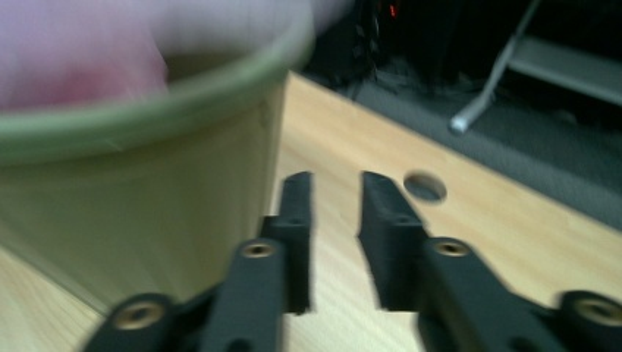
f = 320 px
the spot at pixel (358, 317) vs the spot at pixel (216, 170), which is further away
the spot at pixel (358, 317)
Any idea how far the spot at pixel (165, 157) is from the spot at pixel (520, 235)?
0.350 metres
From the camera, how far is the spot at pixel (165, 157)?
0.119 metres
i need the depth for the spot at pixel (342, 209)
0.333 metres
